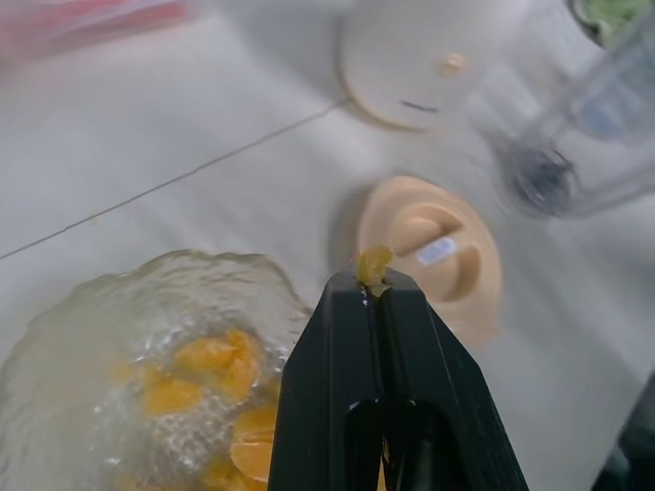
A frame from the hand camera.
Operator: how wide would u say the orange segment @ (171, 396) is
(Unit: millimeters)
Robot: About 17 mm
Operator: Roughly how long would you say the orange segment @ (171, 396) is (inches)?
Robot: About 1.2 in
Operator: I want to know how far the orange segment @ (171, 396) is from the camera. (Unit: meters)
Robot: About 0.214 m
